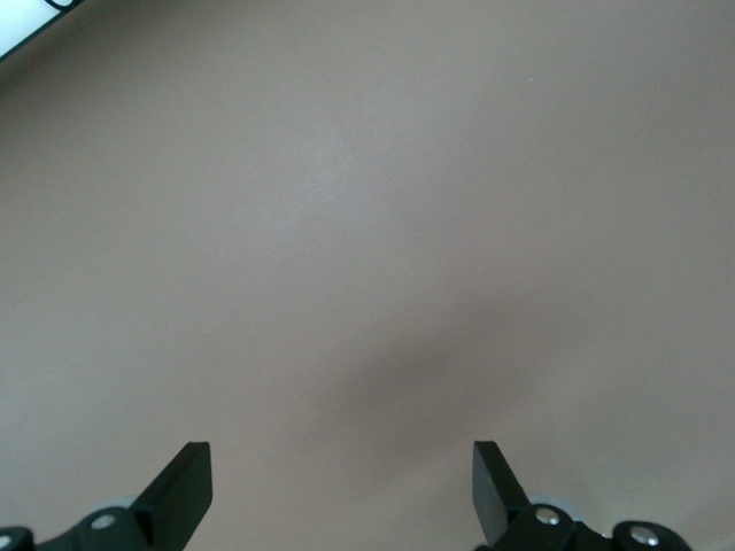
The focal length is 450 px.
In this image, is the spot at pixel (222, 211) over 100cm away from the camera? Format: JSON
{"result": false}
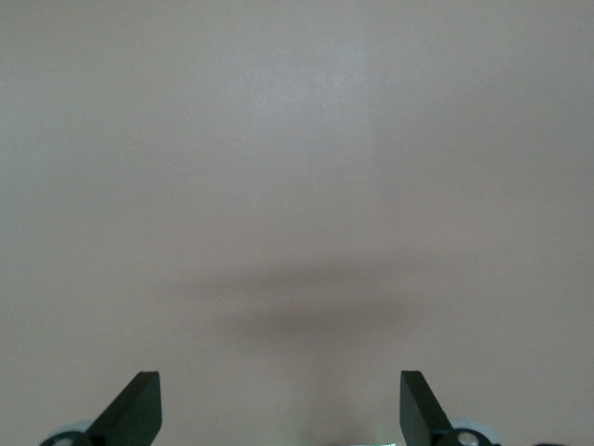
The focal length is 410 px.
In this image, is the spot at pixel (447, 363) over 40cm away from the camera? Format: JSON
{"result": true}
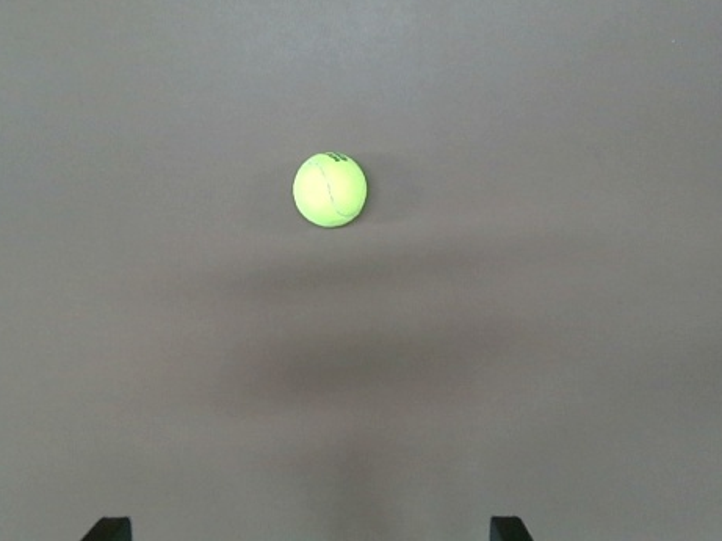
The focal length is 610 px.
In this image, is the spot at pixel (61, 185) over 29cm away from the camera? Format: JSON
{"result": true}
